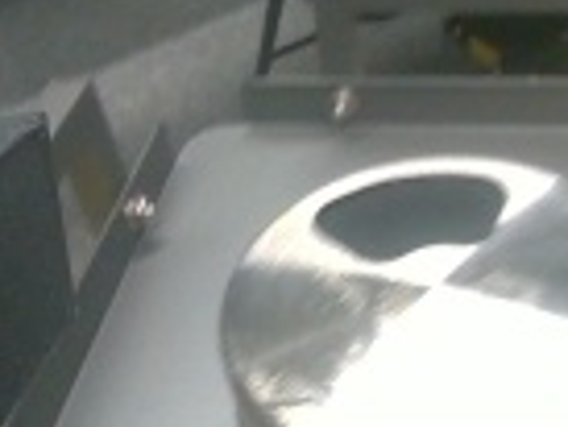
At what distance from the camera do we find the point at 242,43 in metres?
1.771

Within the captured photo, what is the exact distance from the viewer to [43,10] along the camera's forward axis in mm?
1984

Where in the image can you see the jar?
(441, 400)

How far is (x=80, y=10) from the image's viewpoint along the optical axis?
6.433 ft

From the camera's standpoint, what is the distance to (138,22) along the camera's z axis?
1885 millimetres

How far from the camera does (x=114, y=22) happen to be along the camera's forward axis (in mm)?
1900

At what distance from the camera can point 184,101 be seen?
5.412 feet
